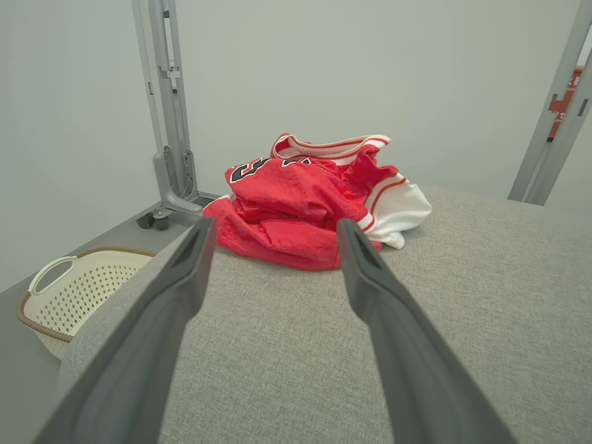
### For this photo, is the spot at pixel 342,325 or the spot at pixel 106,158 closer to the camera?
The spot at pixel 342,325.

### What is the direct line distance between the spot at pixel 572,175 and the spot at pixel 583,28? No need to be exact. Spell it out.
Thirty-one centimetres.

### how far away is the spot at pixel 572,175 from the camera in this shot
No need to be exact. Spell it out.
Seventy-one centimetres.

### Looking at this photo, what's the depth of the spot at pixel 182,190? No need to be exact. Spell it out.
One hundred nine centimetres.

### From the spot at pixel 106,158, how far is the spot at pixel 470,222? No need to be exact. Spell it out.
Eighty-five centimetres.

### What's the z-distance of the spot at pixel 345,52 from the camera? No need to be exact. Spell it out.
Seventy-four centimetres.

### What is the depth value of the spot at pixel 470,222? No need to be exact. Spell it out.
Forty-one centimetres.

### What depth does the camera see the spot at pixel 583,28 at? No need to be exact. Spell it out.
Fifty-nine centimetres.

